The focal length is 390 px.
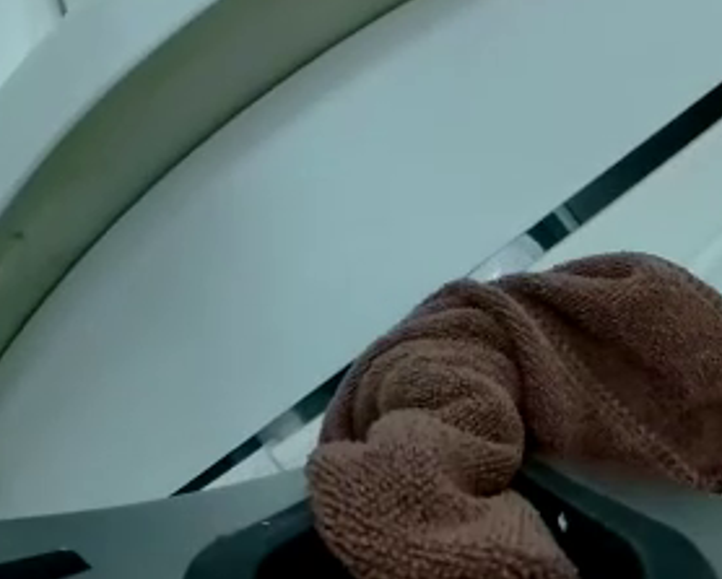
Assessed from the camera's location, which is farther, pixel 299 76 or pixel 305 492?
pixel 299 76

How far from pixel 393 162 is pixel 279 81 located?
5.1 centimetres

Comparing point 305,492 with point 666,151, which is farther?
point 666,151

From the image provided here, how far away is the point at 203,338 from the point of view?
0.133 m

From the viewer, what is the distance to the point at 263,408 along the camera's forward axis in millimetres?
130

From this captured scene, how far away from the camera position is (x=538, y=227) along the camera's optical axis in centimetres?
11.2

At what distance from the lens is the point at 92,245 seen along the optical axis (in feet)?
0.472

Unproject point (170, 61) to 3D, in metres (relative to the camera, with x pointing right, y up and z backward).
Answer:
(-0.066, 0.073, -0.117)

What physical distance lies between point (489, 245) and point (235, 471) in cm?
12.0

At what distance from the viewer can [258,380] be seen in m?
0.130

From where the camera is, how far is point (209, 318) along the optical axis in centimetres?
13.4

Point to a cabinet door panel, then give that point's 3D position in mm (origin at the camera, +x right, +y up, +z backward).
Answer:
(388, 180), at (8, 34, -121)

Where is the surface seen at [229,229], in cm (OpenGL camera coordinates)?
(-4.7, 2.1, -14.1)

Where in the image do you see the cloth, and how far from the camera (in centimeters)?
(551, 372), 8.8 centimeters

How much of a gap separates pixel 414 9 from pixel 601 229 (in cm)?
10.1

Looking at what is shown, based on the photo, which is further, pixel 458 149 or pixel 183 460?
pixel 183 460

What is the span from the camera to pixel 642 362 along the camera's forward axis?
8.0 centimetres

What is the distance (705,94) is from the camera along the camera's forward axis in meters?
0.098

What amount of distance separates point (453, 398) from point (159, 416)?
0.110 m
